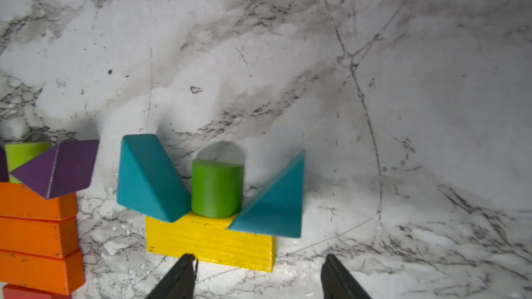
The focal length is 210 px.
> How would the fingertips need to move, in cm along the camera axes x right, y down, z forward, to reach the green stub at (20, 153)? Give x, y, z.
-19.4, -4.7, 7.7
> Give the vector from the gripper fingertips to the teal triangle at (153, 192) in cm, in the camera frame with x right, y down, z forward.
-6.4, -2.6, 3.3
> Please report the offset of the green cylinder from the fingertips as a signed x, y, z triple in cm along the camera axes x right, y down, z forward.
-2.7, -3.5, 3.5
> I'm trying to figure out where the yellow bar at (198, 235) is compared to the tips of the gripper fingers. Can you give me x, y, z in cm? The axes follow the camera: x right, y down, z forward.
-4.1, 0.2, 4.4
